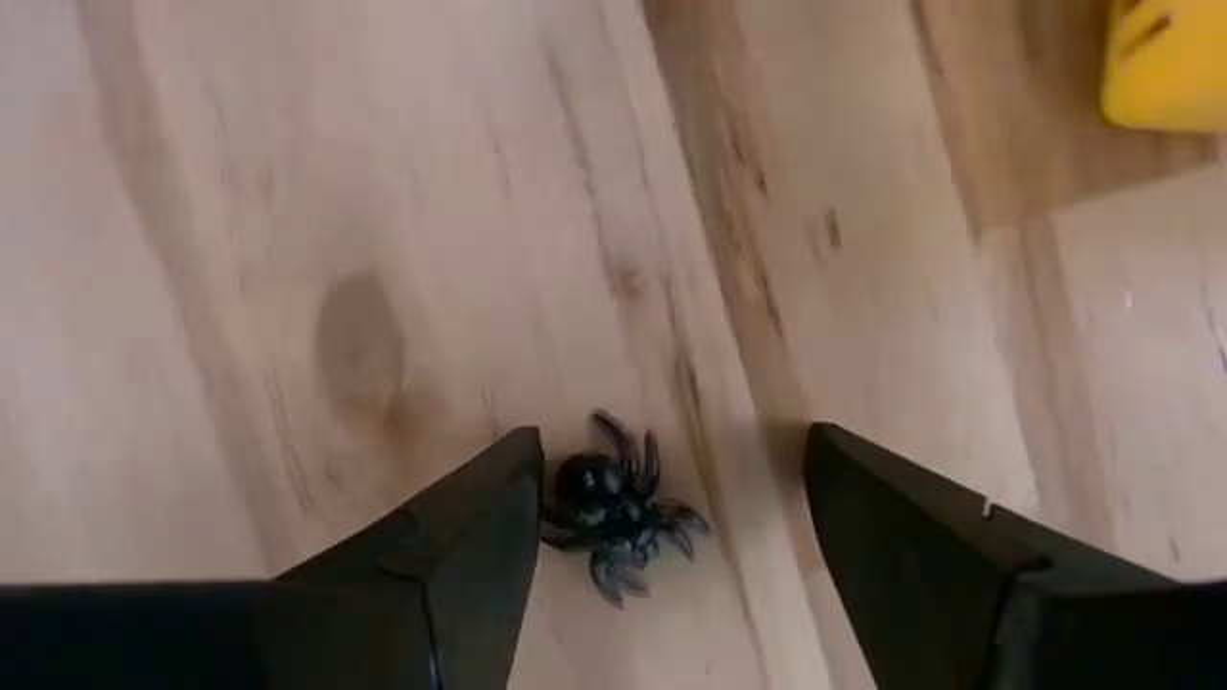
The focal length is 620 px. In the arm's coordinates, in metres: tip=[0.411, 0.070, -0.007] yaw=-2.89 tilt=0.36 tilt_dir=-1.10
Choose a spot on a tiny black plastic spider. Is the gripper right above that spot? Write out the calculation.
Tiny black plastic spider: pixel (614, 506)
Spot straight below the gripper: (685, 449)
Offset right in the image ≈ -0.012 m
Offset up in the image ≈ -0.009 m
Image right, in the arm's axes = (cos(yaw), sin(yaw)) = (cos(-2.89), sin(-2.89)) = (-0.969, -0.249)
Image up, in the arm's axes = (-sin(yaw), cos(yaw)) = (0.249, -0.969)
Move = offset right * image right + offset up * image up = -0.012 * (-0.969, -0.249) + (-0.009) * (0.249, -0.969) = (0.009, 0.012) m
Goal = tip + move = (0.411, 0.070) + (0.009, 0.012) = (0.420, 0.082) m
Distance to move = sqrt(0.009^2 + 0.012^2) = 0.015 m
Lined up (within 0.02 m)? 0.015 < 0.02, so yes
